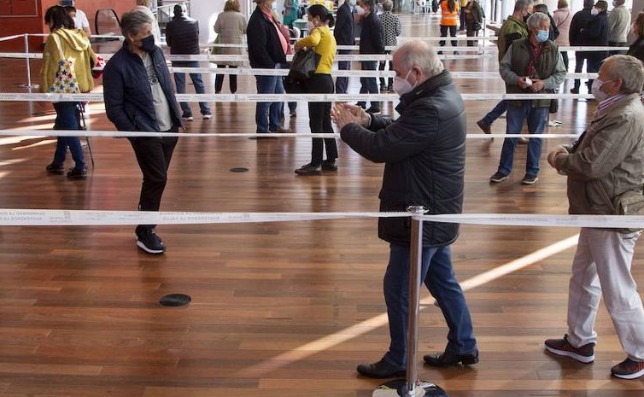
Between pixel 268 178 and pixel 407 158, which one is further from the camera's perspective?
pixel 268 178

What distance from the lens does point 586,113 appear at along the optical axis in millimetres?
11549

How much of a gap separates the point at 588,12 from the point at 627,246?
9333mm

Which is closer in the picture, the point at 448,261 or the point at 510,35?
the point at 448,261

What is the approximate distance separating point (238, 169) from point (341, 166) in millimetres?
1061

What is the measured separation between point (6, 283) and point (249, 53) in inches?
203

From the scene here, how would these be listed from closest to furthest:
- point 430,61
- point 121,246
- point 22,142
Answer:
point 430,61
point 121,246
point 22,142

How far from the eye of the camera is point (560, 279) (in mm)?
5242

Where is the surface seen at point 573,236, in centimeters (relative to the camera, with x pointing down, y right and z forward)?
(29, 191, 609)

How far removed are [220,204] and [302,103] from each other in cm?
546

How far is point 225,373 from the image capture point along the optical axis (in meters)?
3.96

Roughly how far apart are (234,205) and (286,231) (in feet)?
2.76

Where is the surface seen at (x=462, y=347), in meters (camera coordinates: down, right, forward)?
(0.74, 0.70, 4.01)

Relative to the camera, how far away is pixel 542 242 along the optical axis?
19.6ft

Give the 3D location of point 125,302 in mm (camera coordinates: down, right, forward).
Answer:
(630, -1188, 4822)

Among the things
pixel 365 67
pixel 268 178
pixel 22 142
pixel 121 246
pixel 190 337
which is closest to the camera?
pixel 190 337

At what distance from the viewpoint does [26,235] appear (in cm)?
608

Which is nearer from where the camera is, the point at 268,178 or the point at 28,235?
the point at 28,235

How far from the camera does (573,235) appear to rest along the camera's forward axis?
614cm

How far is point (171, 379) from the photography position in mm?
3899

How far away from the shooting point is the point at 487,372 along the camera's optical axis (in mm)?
4004

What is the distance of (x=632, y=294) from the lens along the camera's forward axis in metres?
3.88

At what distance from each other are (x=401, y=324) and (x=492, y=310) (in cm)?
111
